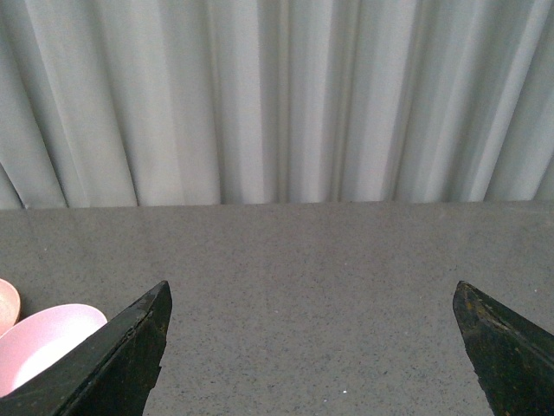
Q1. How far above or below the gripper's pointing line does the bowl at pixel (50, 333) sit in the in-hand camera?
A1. 262 mm down.

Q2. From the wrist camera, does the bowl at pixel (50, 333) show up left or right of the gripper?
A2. Left, that's it.

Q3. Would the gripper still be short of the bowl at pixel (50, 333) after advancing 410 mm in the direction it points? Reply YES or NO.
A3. NO

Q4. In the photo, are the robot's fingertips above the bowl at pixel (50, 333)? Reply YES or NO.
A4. YES.

